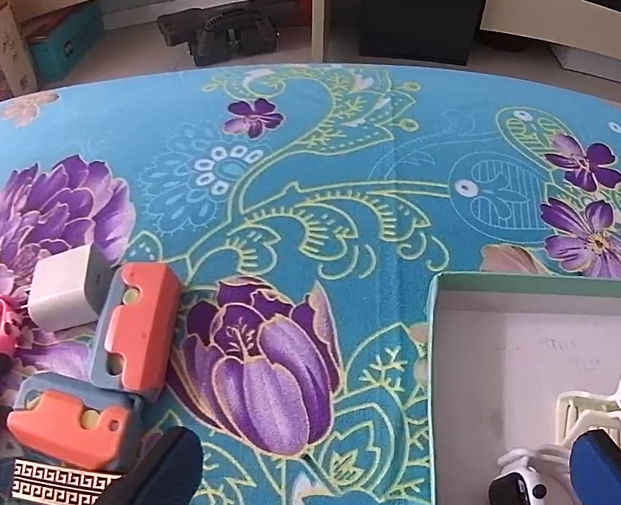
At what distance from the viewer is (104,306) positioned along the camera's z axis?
8.60 inches

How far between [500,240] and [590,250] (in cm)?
6.3

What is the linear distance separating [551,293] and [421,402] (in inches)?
3.45

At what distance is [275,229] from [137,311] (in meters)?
0.092

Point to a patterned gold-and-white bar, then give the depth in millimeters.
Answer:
(65, 487), 160 millimeters

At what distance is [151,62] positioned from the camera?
49.04 inches

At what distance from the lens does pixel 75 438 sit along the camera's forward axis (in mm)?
171

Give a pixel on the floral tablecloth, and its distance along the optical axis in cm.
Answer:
[303, 197], 26.9 cm

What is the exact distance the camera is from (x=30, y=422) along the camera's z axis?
174mm

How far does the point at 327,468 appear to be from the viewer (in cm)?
17.7

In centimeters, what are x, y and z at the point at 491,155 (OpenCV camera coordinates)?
(12.4, -7.1, 28.7)

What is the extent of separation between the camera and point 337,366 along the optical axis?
8.14 inches

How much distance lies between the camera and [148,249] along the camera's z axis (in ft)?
0.837

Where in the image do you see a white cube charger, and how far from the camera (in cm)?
(61, 291), 21.5 cm

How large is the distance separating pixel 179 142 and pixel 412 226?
0.177 meters

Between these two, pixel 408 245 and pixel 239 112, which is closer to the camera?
pixel 408 245

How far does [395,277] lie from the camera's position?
234mm

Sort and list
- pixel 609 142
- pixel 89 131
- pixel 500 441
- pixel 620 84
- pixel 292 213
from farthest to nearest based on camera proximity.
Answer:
1. pixel 620 84
2. pixel 89 131
3. pixel 609 142
4. pixel 292 213
5. pixel 500 441

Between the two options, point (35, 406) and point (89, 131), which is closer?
point (35, 406)

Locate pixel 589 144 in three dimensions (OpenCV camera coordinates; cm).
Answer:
(21.6, -9.3, 29.4)

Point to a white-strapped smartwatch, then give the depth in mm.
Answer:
[523, 503], 131 mm
